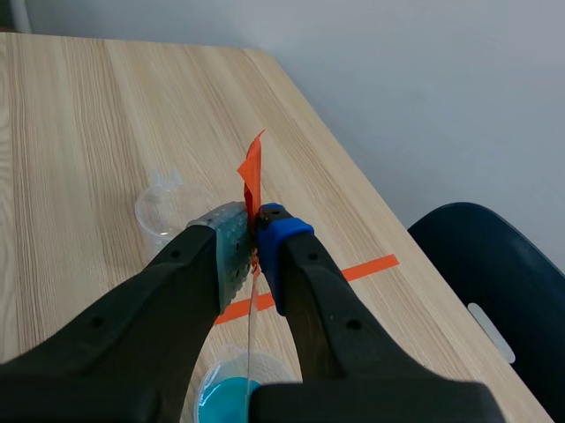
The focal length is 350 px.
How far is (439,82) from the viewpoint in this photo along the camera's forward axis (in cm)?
88.0

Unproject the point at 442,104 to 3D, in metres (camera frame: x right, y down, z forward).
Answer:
(0.415, -0.282, 0.919)

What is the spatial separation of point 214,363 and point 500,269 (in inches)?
18.59

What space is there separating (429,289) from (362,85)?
23.61 inches

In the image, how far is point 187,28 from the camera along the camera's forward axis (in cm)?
88.8

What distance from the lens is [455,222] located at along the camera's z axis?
24.05 inches

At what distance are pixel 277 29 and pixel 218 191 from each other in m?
0.536

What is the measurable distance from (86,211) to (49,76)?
0.323 metres

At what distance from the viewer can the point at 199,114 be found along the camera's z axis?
65.8cm

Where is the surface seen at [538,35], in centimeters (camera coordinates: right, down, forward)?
(55.6, -38.6, 75.4)

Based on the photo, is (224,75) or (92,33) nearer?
(224,75)

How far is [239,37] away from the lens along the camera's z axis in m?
0.890

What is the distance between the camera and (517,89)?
2.773ft

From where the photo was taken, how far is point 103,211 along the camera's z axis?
46.5cm

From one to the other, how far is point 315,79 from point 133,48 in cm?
45.4

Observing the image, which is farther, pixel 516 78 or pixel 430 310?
pixel 516 78

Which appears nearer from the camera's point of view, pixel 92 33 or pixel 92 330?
pixel 92 330

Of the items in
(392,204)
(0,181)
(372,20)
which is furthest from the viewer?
(392,204)

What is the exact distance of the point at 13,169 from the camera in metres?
0.465

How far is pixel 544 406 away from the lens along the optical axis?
0.505 meters

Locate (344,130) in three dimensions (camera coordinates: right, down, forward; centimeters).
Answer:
(17.0, -23.5, 103.3)

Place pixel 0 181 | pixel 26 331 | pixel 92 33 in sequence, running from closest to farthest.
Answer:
pixel 26 331 < pixel 0 181 < pixel 92 33

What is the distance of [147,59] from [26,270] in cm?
51.5
